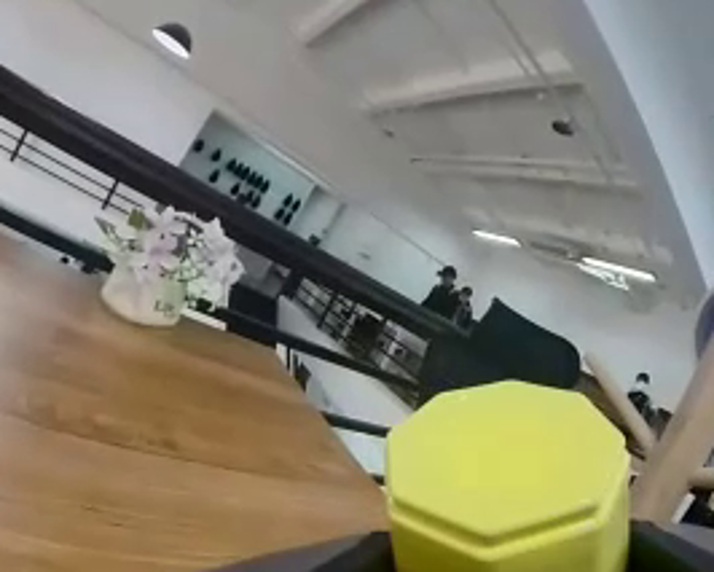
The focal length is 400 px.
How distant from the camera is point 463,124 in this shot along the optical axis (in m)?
5.606

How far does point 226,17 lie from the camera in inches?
232.11

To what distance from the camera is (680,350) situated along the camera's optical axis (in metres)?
4.438

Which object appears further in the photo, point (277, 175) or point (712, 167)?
point (277, 175)

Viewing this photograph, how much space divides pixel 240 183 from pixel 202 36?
111.34 inches

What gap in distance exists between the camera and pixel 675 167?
1637 mm

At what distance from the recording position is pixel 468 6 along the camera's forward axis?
3621 mm

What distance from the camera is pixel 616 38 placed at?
1242mm

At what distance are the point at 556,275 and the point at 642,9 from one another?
5.466 m

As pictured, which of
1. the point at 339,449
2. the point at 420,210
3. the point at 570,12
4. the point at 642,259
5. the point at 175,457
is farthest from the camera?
the point at 420,210

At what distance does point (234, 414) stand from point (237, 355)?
0.241m

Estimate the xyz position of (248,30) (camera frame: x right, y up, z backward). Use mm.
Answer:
(-1875, 3879, -6098)

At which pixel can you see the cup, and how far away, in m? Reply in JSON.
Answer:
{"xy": [508, 567], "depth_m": 0.059}

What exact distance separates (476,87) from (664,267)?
3.590m

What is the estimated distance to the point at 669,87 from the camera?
4.778 ft

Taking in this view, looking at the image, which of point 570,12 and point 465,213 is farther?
point 465,213

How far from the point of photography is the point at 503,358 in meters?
1.018

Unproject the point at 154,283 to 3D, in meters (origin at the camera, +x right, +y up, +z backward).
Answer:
(-0.297, 0.007, -0.613)
